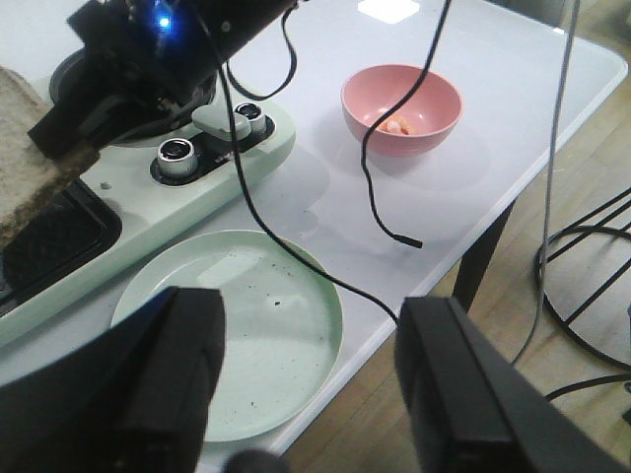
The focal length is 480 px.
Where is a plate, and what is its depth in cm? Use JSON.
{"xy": [283, 309], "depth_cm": 41.8}
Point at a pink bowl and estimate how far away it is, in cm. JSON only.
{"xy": [432, 112], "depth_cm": 57.6}
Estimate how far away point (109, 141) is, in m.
0.325
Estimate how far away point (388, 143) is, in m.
0.508
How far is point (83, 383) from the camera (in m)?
0.074
